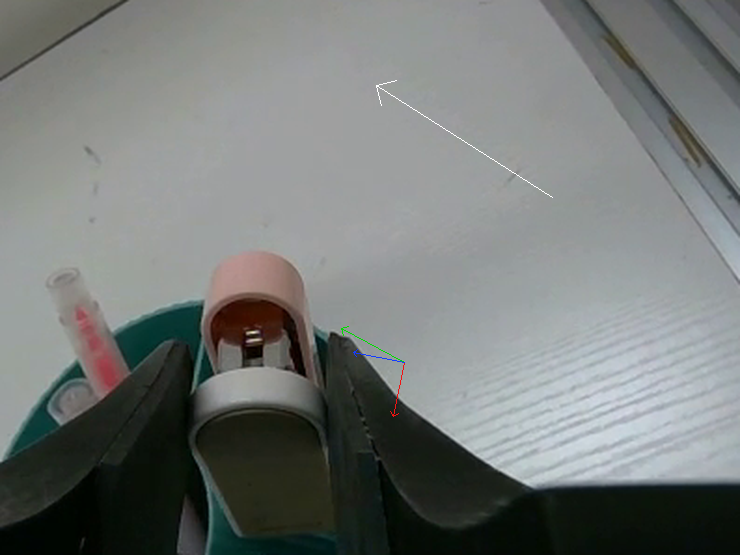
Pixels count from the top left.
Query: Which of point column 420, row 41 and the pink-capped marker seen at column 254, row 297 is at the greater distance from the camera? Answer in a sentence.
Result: Point column 420, row 41 sits farther back.
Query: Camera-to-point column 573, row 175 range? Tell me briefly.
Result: 31.1 centimetres, roughly.
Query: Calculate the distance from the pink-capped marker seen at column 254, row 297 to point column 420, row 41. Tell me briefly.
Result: Looks like 26.5 centimetres.
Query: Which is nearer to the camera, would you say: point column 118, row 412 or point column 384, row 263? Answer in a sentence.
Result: That's point column 118, row 412.
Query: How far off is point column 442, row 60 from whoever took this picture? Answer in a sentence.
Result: I'd say 36.2 centimetres.
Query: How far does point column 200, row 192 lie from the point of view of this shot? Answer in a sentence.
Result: Its depth is about 38.3 centimetres.
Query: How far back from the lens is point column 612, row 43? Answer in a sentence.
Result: It's 35.3 centimetres away.
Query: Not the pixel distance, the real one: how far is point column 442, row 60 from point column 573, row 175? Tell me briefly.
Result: 9.5 centimetres
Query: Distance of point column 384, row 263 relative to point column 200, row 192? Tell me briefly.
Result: roughly 11.9 centimetres
